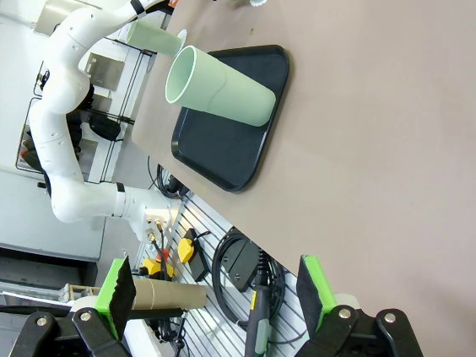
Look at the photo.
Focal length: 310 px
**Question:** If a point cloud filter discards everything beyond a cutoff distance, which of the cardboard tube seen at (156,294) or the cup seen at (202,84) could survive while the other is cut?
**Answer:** the cup

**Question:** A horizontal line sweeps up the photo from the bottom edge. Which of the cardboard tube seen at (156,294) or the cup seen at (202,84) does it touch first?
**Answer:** the cardboard tube

